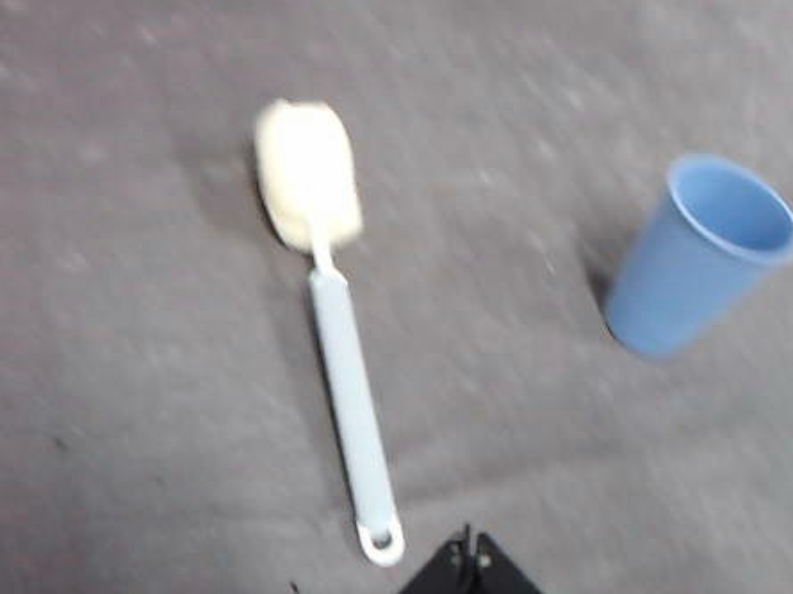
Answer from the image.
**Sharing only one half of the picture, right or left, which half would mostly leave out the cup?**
left

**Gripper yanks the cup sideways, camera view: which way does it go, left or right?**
left

